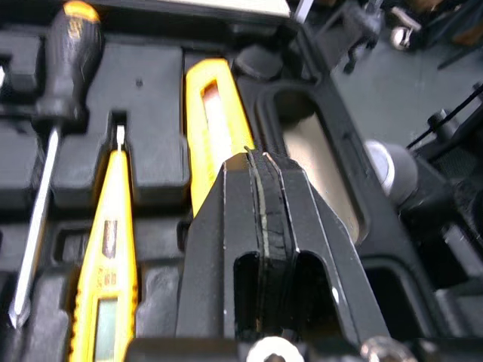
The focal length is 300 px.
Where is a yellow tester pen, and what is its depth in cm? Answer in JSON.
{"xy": [216, 124], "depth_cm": 13.0}
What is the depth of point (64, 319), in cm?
8.2
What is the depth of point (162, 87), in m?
0.144
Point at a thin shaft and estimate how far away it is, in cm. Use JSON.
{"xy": [19, 312], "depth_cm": 8.3}
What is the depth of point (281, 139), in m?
0.137
